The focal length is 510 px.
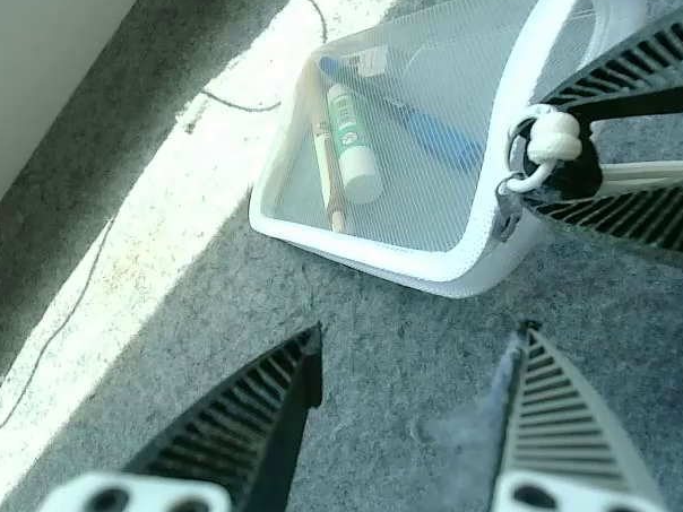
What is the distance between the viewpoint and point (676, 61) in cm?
11.8

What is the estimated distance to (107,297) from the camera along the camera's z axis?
38.0 cm

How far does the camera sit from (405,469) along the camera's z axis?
0.908 feet

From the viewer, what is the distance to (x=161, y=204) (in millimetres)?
380

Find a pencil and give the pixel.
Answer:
(329, 174)

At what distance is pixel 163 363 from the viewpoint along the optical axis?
34.9cm

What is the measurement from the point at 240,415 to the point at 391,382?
0.658 ft

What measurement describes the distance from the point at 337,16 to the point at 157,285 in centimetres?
22.7

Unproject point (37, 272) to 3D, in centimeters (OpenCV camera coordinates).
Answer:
(-24.5, 1.4, 41.3)

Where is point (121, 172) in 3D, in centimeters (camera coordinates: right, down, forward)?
(-17.2, -6.6, 40.1)

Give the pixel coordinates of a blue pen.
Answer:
(423, 123)

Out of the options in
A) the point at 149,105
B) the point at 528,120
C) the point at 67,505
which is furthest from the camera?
the point at 149,105

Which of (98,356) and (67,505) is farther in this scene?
(98,356)

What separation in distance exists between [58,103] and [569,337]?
44.0 centimetres

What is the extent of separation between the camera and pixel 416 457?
27.6 cm

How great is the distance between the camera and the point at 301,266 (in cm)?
32.6

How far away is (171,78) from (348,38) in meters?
0.15

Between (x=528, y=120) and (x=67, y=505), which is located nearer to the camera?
(x=67, y=505)

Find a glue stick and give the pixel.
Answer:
[352, 146]

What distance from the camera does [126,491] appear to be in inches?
3.01
